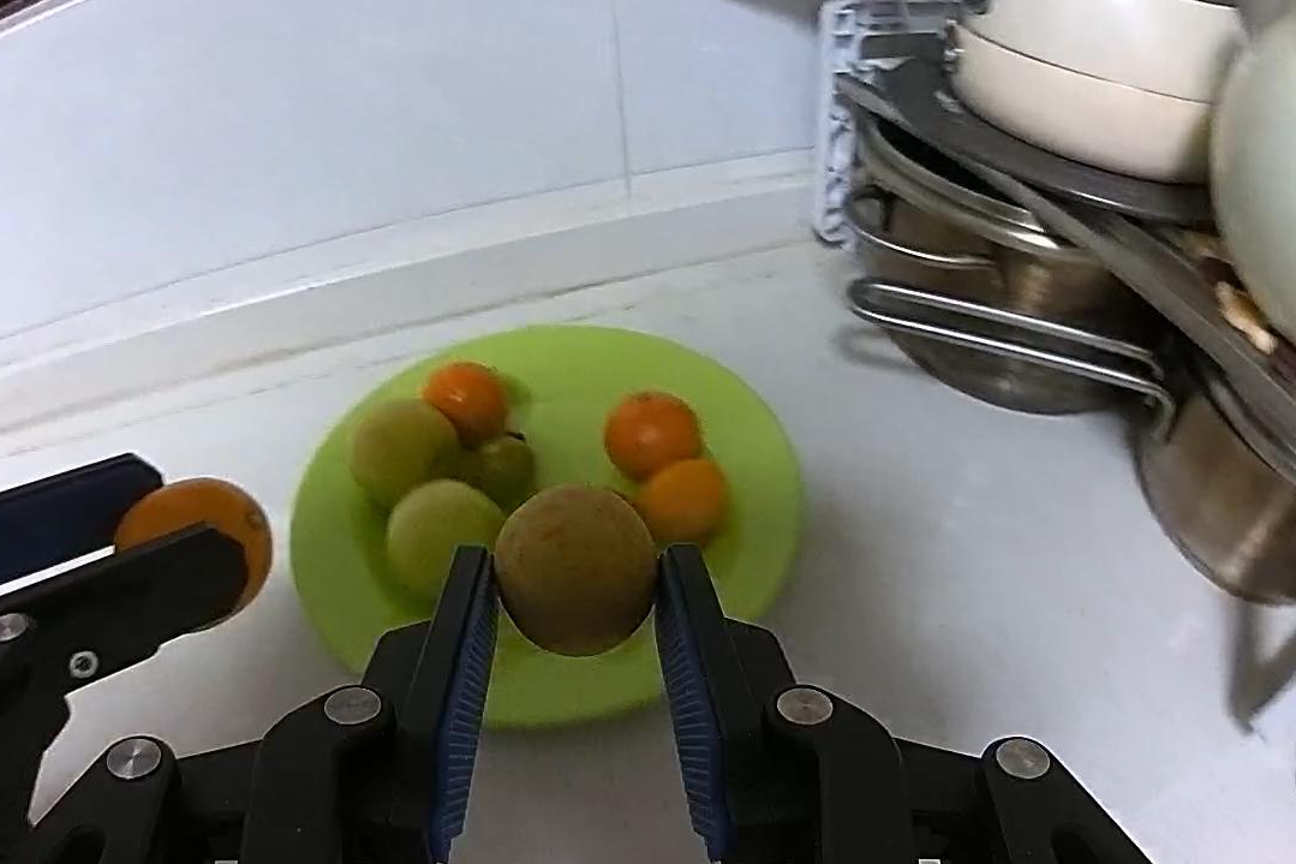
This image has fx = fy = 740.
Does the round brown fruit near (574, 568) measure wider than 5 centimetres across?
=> no
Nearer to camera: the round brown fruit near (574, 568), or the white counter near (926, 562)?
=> the round brown fruit
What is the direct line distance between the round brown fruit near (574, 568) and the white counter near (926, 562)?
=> 23.5 centimetres
